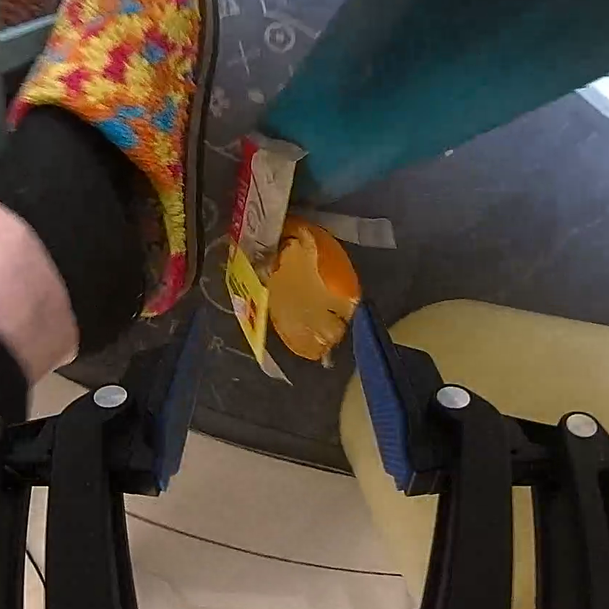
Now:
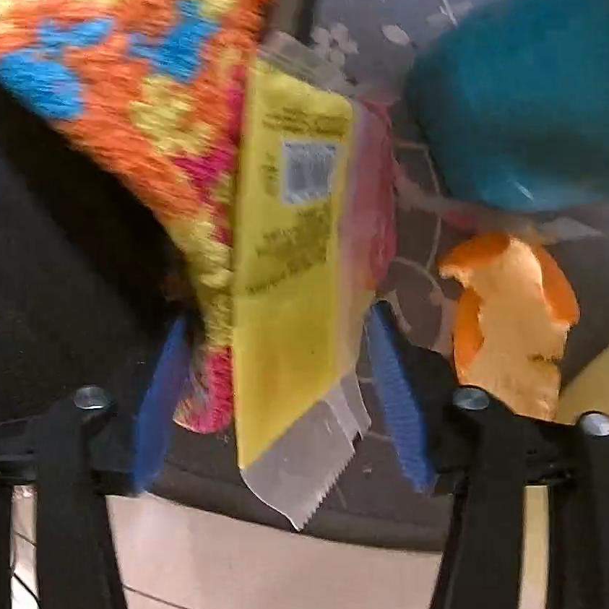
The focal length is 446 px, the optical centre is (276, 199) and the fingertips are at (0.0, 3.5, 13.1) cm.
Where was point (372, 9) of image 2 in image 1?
[241, 79]
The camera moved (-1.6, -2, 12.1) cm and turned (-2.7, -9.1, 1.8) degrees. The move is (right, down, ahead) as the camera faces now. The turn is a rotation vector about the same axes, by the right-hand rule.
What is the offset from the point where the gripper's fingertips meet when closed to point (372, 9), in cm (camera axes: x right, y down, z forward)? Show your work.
In image 1: (241, 79)
Lens distortion: too large to triangulate
Depth by eye ≈ 16.2 cm
Right of the camera ≈ 3.8 cm
Down from the camera ≈ -7.5 cm
Offset = (right, down, depth) - fingertips = (3.8, -7.5, 16.2) - (0.0, 3.5, 13.1) = (3.8, -11.0, 3.1) cm
Between the fingers? no
